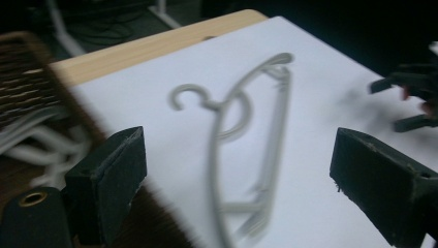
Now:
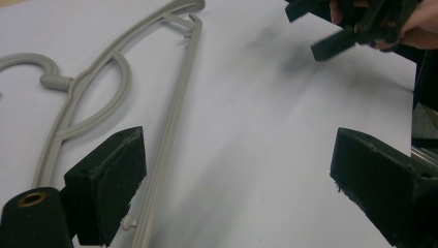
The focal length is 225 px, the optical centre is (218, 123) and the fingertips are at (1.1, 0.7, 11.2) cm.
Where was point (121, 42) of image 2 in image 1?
[243, 82]
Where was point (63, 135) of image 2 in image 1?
[220, 136]
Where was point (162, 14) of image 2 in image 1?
[265, 64]
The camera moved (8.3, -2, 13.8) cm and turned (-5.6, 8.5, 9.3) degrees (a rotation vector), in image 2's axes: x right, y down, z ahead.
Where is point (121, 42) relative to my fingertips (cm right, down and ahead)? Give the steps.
In image 1: (243, 82)
Lens distortion: small
Corrected for the turn = (243, 82) rotated by (5.6, -8.5, -9.3) degrees = (201, 58)
Shift in x = 201 - 121 = 80 px
Pixels from centre = 201 - 218 = -17 px
Depth = (focal length * move right - pixels from centre * move ahead) / shift = (225 * 8.3 - (-17) * 13.8) / 80 = (1867.5 - (-234.6)) / 80 = 2102.1 / 80 = 26.3 cm
Right of the camera = (x - centre x) * depth / focal length = (121 - 218) * 26.3 / 225 = -11.3 cm
Down from the camera = (y - centre y) * depth / focal length = (42 - 123) * 26.3 / 225 = -9.5 cm
From the fingertips = (right, down, depth) - fingertips = (-11.3, -9.5, 26.3) - (1.1, 0.7, 11.2) = (-12.4, -10.2, 15.1) cm
Between the fingers? no
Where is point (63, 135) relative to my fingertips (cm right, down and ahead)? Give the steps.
In image 1: (220, 136)
Lens distortion: small
Corrected for the turn = (220, 136) rotated by (5.6, -8.5, -9.3) degrees = (187, 116)
Shift in x = 187 - 63 = 124 px
Pixels from centre = 187 - 218 = -31 px
Depth = (focal length * move right - pixels from centre * move ahead) / shift = (225 * 8.3 - (-31) * 13.8) / 124 = (1867.5 - (-427.8)) / 124 = 2295.3 / 124 = 18.5 cm
Right of the camera: about -12.9 cm
Down from the camera: about 1.0 cm
From the fingertips = (right, down, depth) - fingertips = (-12.9, 1.0, 18.5) - (1.1, 0.7, 11.2) = (-14.0, 0.3, 7.3) cm
Between the fingers? no
